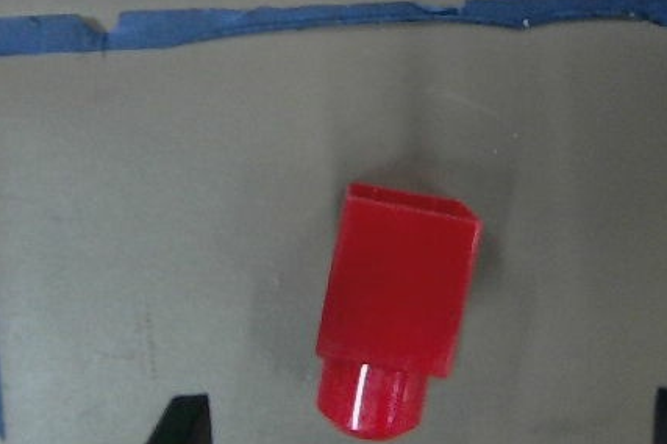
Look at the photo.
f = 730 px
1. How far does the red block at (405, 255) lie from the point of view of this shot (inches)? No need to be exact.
6
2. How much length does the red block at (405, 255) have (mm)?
60
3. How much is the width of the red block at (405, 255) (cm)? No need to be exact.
3
